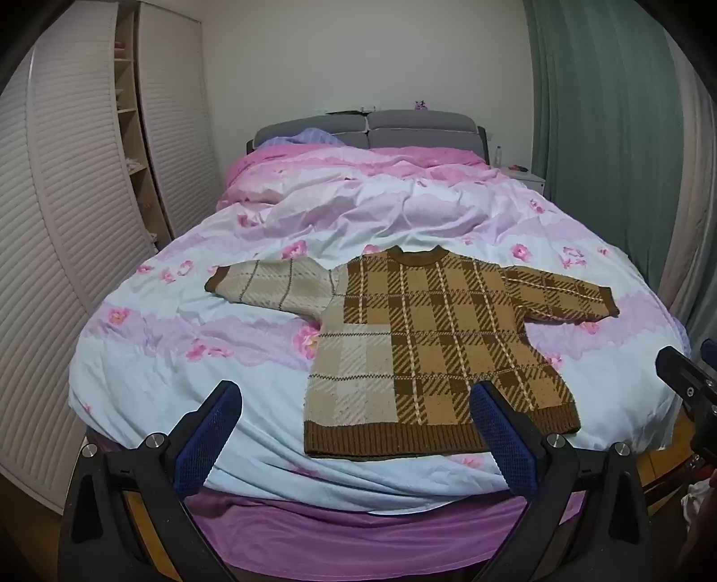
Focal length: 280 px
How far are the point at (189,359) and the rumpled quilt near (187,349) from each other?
Looks like 37 mm.

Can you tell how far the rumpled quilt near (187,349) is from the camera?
About 438 mm from the camera.

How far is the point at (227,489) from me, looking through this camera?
260 mm or so.

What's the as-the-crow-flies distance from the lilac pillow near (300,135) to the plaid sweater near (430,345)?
approx 1594 mm

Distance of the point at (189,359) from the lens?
Looks like 410 mm.

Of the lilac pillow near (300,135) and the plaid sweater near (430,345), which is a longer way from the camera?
The lilac pillow is the more distant one.

